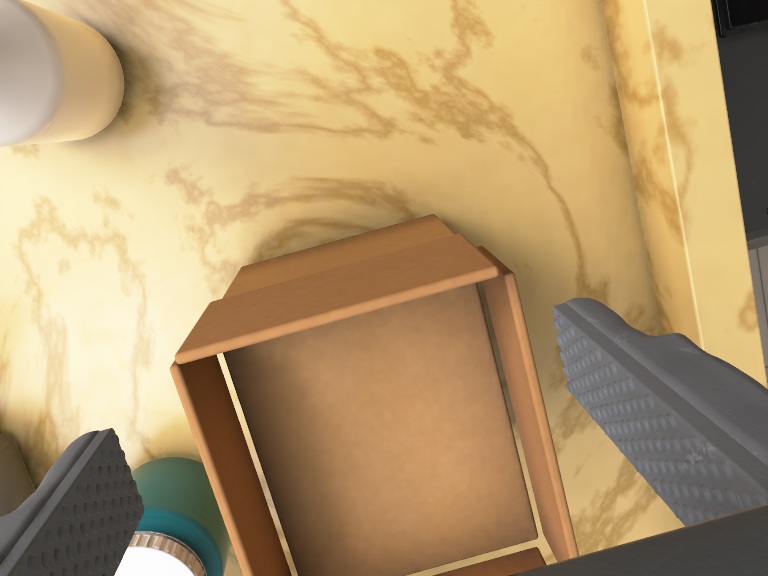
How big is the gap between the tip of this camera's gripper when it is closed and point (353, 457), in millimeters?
231

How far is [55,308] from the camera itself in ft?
1.660

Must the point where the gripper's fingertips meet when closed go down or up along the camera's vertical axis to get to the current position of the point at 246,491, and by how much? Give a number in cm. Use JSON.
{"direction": "down", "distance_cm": 7.2}

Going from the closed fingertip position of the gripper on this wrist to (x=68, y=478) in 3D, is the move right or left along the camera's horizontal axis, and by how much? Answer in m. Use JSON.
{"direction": "left", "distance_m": 0.057}

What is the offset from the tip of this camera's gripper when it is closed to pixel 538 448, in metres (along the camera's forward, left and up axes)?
(0.170, -0.084, -0.047)

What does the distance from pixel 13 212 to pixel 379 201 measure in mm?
245

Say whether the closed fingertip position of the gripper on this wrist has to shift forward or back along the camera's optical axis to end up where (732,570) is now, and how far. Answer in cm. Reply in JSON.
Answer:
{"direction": "back", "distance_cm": 11.9}

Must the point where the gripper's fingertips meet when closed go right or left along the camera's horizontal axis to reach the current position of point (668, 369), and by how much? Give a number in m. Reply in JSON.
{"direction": "right", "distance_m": 0.059}

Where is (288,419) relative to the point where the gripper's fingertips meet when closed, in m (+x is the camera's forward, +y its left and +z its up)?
(0.215, 0.042, -0.041)

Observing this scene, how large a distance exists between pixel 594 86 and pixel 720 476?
436mm

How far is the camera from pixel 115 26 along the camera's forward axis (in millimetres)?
468

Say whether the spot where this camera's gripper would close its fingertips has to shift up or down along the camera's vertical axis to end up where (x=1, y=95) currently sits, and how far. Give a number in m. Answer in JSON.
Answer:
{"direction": "up", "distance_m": 0.119}

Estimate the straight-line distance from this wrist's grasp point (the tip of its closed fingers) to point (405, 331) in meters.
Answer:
0.209

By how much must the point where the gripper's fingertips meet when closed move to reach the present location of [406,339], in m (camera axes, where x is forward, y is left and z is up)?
(0.209, -0.022, 0.003)

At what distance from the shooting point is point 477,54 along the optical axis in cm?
48.7

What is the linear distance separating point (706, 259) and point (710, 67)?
4.58 inches

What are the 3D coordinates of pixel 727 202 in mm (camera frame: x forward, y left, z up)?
(454, -213, 53)

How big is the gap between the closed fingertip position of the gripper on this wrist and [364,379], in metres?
0.213

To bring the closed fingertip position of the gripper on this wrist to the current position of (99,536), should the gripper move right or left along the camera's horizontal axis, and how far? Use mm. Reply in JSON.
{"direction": "left", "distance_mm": 51}

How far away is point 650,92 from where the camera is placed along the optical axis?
447mm
